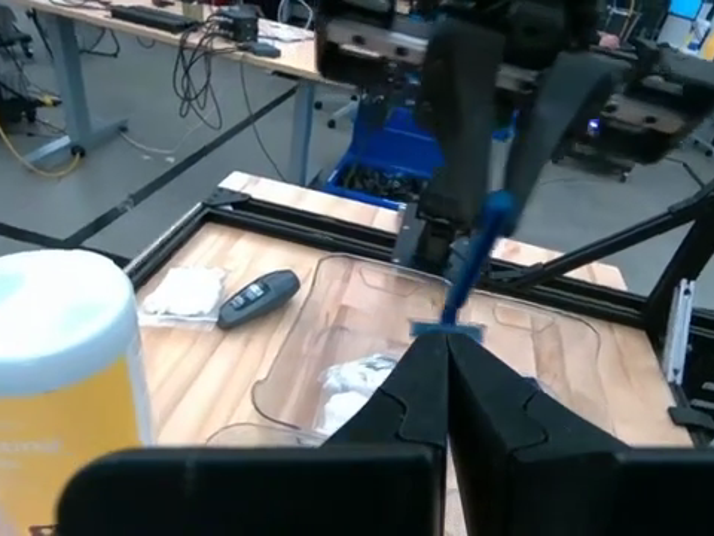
For this image, is the camera closer to the spot at (87, 398) or not, when compared with the spot at (295, 201)? -> yep
i need the depth for the spot at (170, 207) -> 242 centimetres
what is distance of the spot at (409, 286) to the camera -> 73 centimetres
Given the spot at (241, 125) and the spot at (348, 164), return the one farther from the camera. -> the spot at (241, 125)
If I'm looking through this camera, how far away is the spot at (63, 233)? -> 213 centimetres
